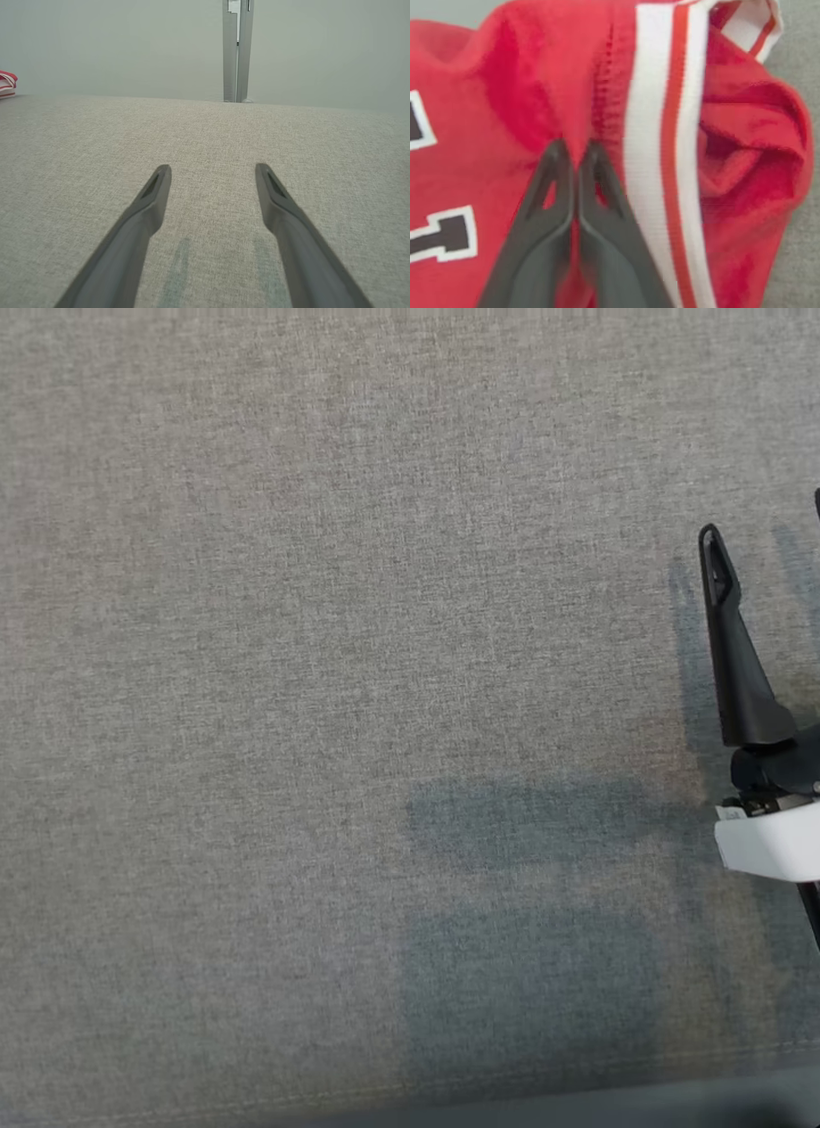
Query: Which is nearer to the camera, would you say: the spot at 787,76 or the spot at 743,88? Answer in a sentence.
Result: Between the spot at 787,76 and the spot at 743,88, the lens is nearest to the spot at 743,88.
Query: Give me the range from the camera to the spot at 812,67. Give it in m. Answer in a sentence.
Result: Measured from the camera, the spot at 812,67 is 0.184 m away.
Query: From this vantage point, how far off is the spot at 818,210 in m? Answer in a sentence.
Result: From the lens, the spot at 818,210 is about 0.150 m away.
